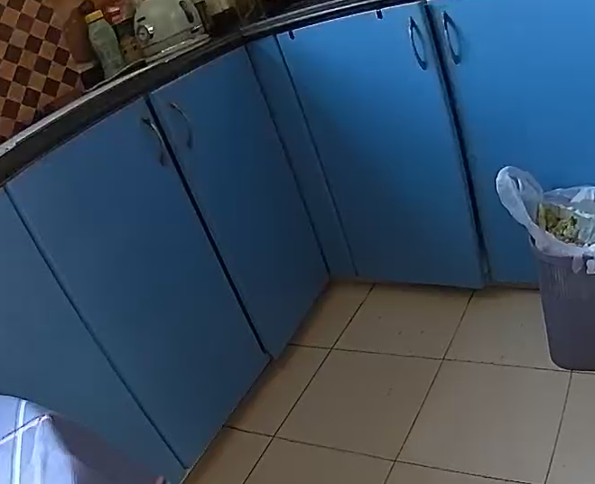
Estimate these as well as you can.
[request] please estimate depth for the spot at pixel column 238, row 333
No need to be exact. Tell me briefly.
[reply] Roughly 4 feet from the viewpoint.
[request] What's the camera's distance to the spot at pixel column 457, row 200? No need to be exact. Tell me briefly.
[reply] 4 feet or so.
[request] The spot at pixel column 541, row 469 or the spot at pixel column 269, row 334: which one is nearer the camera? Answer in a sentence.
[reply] The nearer one is the spot at pixel column 541, row 469.
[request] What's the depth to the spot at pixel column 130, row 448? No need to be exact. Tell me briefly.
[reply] 3 feet or so.
